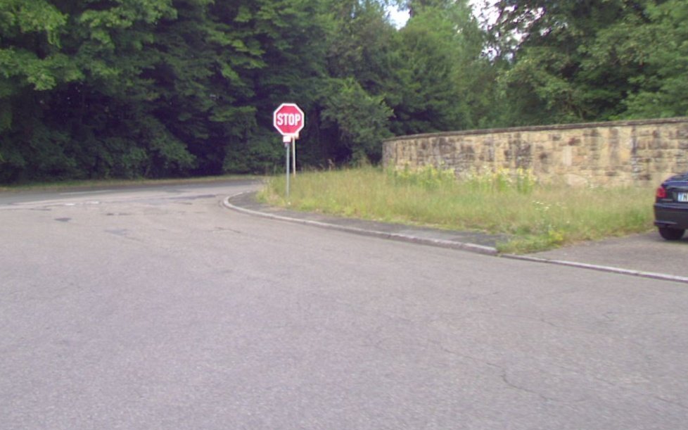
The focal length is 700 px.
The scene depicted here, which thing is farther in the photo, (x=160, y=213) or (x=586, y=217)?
(x=160, y=213)

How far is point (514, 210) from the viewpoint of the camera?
13841 mm

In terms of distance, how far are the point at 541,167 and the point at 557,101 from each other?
53.2 ft

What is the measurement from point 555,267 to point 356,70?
49.9 meters

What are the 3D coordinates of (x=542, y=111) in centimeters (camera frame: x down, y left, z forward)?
(-535, -1027, 3836)

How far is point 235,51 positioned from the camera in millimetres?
42085

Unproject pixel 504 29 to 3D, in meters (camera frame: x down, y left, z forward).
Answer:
(-11.00, -9.60, 43.42)

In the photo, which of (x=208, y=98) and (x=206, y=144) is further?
(x=206, y=144)

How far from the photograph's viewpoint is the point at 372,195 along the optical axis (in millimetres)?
17423

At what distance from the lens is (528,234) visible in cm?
1269

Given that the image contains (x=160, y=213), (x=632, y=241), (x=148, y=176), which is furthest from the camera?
(x=148, y=176)

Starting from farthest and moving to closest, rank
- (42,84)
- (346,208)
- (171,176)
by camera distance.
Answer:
(171,176)
(42,84)
(346,208)

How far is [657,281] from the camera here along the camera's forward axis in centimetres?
893

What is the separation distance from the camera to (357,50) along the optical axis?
57.1 m

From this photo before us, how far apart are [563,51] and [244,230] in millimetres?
30767

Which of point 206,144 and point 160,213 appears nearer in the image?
point 160,213

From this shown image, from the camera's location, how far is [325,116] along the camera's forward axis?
183 ft

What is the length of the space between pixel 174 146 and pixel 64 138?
29.9 feet

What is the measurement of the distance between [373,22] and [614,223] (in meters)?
45.9

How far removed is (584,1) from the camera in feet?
134

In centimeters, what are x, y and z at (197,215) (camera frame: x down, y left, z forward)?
(1, 394, 1855)

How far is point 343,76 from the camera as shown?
190 ft

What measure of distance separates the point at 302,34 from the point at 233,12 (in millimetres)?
4232
